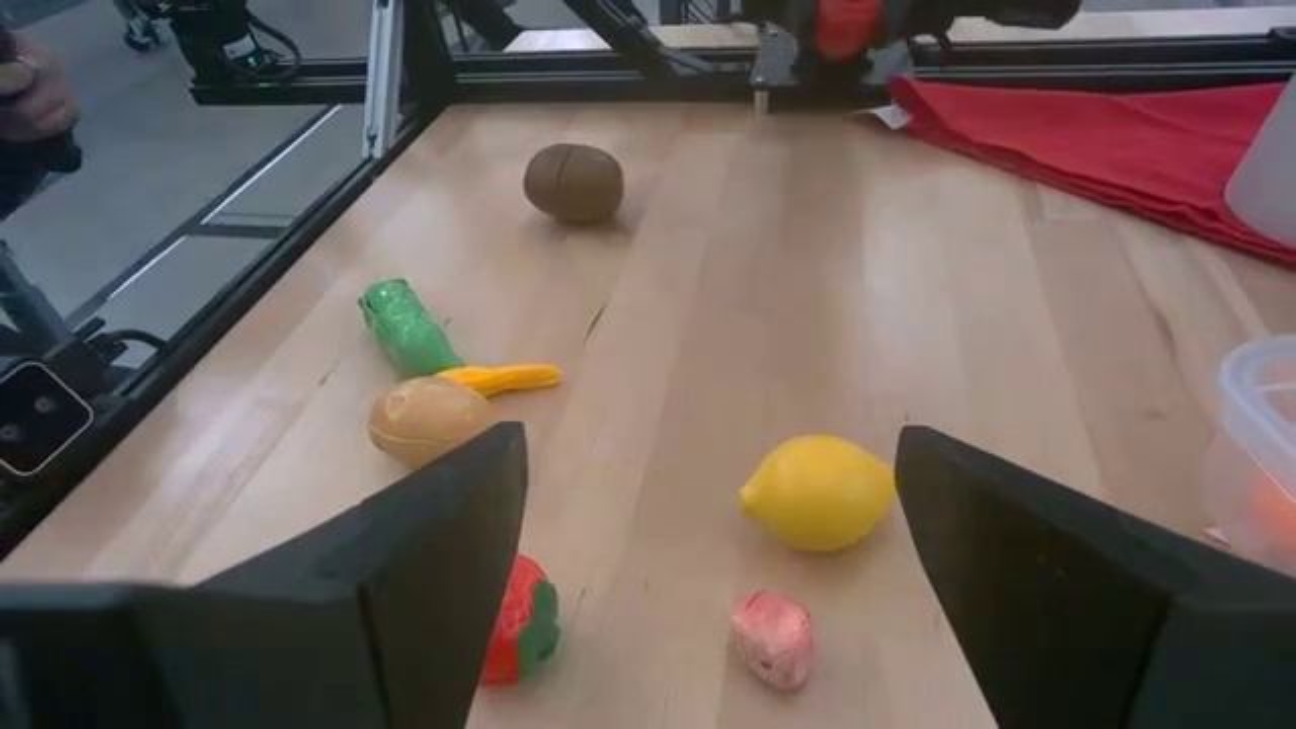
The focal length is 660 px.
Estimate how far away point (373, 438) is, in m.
0.293
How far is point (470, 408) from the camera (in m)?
0.292
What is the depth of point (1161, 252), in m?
0.365
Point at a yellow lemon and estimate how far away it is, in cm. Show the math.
Pixel: (817, 493)
Edges: (768, 455), (872, 530)
Size in pixels = √((872 − 768)² + (530 − 455)²) = 128 px
Physical size ≈ 4.6 cm
Distance from the camera = focal length × physical size ÷ size in pixels = 660 × 4.6 ÷ 128 = 23.7 cm
